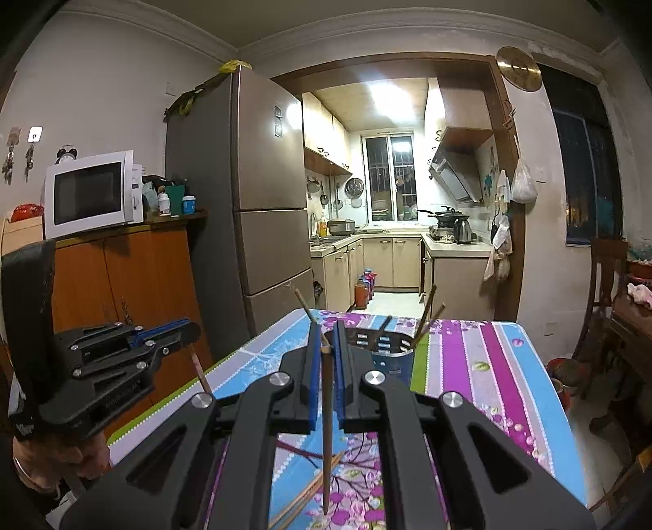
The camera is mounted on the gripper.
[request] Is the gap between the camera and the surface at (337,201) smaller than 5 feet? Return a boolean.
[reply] False
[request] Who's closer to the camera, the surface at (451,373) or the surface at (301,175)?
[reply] surface at (451,373)
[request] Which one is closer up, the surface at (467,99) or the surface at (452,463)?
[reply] surface at (452,463)
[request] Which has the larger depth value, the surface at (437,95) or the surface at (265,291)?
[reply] surface at (437,95)
